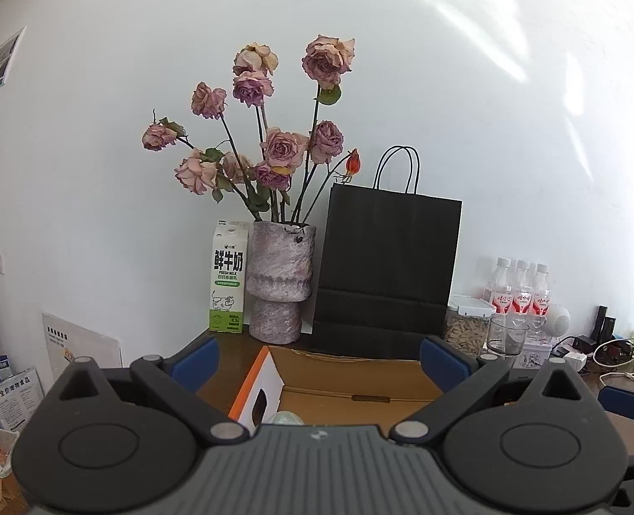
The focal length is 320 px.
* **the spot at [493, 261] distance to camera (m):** 0.675
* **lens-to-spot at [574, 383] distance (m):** 0.065
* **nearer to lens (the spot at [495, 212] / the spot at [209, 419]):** spot at [209, 419]
